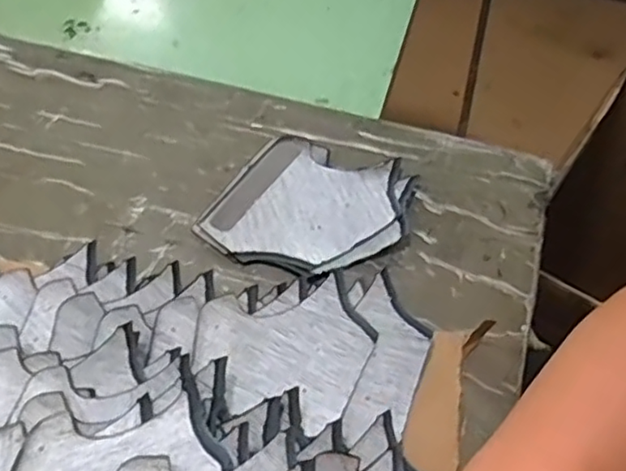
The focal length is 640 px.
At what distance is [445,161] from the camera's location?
0.483 m

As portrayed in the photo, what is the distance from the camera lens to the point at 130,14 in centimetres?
63.2

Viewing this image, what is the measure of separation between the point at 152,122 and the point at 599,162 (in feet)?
2.037

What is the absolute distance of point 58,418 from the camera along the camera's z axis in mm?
344

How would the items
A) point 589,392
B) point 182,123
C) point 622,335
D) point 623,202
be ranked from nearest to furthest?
point 589,392 → point 622,335 → point 182,123 → point 623,202

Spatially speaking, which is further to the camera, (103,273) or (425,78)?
(425,78)

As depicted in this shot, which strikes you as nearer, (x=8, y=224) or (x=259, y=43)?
(x=8, y=224)

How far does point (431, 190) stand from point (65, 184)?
27.2 centimetres

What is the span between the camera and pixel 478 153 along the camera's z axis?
1.607 ft

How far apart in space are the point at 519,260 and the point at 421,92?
1490 mm

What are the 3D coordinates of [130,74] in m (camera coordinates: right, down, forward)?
(-0.148, -0.130, 0.520)

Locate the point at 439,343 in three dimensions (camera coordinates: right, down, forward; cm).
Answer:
(8.2, 6.9, 41.3)

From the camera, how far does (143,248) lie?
0.457 metres

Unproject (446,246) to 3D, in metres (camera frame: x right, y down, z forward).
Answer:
(0.094, 0.008, 0.455)

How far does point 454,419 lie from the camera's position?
394 mm

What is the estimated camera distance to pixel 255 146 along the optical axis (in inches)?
19.30

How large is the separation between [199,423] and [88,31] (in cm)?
43.7

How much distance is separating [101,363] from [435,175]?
0.267 meters

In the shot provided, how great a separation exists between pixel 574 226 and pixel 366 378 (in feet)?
2.163

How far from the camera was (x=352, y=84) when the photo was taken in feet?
1.981

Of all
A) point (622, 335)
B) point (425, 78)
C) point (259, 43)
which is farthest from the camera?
point (425, 78)

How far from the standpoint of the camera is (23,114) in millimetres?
503

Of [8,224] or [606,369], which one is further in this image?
[8,224]
